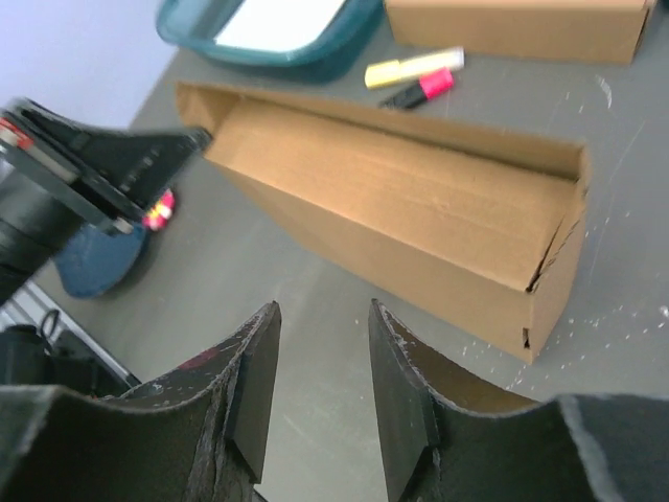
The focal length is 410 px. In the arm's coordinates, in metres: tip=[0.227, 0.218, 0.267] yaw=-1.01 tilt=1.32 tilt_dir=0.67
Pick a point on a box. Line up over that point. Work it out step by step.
Box: at (577, 30)
Going straight down, the gripper lands at: (441, 386)
Error right in the picture: about 0.169 m
Error up in the picture: about 0.310 m
Picture right, in the arm's axes = (cos(yaw), sin(yaw)) = (cos(-1.01), sin(-1.01)) = (0.532, -0.847)
Picture up, in the arm's axes = (-sin(yaw), cos(yaw)) = (0.847, 0.532)
Move = error right * picture right + error up * picture up = 0.169 * (0.532, -0.847) + 0.310 * (0.847, 0.532) = (0.352, 0.022) m
Goal = tip + move = (0.227, 0.218) + (0.352, 0.022) = (0.579, 0.240) m
Distance to move = sqrt(0.352^2 + 0.022^2) = 0.353 m
Lined up to begin with (within 0.02 m)? 0.353 >= 0.02, so no
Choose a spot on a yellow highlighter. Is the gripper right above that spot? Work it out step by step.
Yellow highlighter: at (384, 73)
Going straight down, the gripper lands at: (441, 386)
Error right in the picture: about -0.026 m
Error up in the picture: about 0.357 m
Picture right, in the arm's axes = (cos(yaw), sin(yaw)) = (cos(-1.01), sin(-1.01)) = (0.532, -0.847)
Picture up, in the arm's axes = (-sin(yaw), cos(yaw)) = (0.847, 0.532)
Move = error right * picture right + error up * picture up = -0.026 * (0.532, -0.847) + 0.357 * (0.847, 0.532) = (0.289, 0.212) m
Goal = tip + move = (0.227, 0.218) + (0.289, 0.212) = (0.516, 0.430) m
Distance to move = sqrt(0.289^2 + 0.212^2) = 0.358 m
Lined up (within 0.02 m)? 0.358 >= 0.02, so no
